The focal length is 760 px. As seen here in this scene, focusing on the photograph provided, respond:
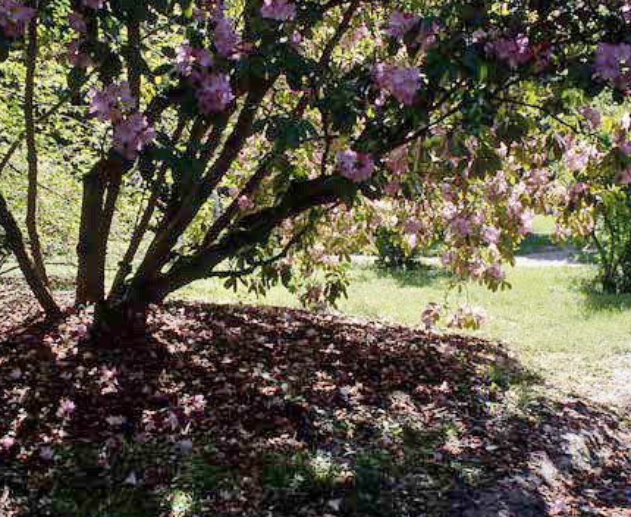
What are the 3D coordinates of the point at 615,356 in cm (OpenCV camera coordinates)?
(305, 99, 785)

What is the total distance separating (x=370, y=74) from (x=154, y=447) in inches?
83.5

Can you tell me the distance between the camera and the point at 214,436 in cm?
409

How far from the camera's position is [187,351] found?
530cm

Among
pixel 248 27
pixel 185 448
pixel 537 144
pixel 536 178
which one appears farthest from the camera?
pixel 536 178

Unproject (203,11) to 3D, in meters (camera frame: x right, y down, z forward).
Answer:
(-0.45, -0.99, 3.00)

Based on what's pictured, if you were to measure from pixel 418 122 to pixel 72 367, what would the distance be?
275cm

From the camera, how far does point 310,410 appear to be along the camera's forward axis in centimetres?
460

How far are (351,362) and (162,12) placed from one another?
3.53 m

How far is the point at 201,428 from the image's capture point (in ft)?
13.7

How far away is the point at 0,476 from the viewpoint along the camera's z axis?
3.42 metres

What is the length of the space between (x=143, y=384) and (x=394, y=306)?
20.4 feet

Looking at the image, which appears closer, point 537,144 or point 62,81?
point 537,144

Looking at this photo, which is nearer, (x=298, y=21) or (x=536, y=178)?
(x=298, y=21)

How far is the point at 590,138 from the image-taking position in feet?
16.3

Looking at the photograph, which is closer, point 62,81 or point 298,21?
point 298,21

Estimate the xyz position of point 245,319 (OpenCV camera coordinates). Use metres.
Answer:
(-0.60, 0.52, 6.57)

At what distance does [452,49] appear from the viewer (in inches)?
118

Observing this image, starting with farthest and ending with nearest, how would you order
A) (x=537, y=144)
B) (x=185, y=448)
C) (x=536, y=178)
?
(x=536, y=178) → (x=537, y=144) → (x=185, y=448)

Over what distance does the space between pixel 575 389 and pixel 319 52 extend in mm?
3451

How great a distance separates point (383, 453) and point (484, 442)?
75cm

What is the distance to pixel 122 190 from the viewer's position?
681cm

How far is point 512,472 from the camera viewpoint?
416 centimetres
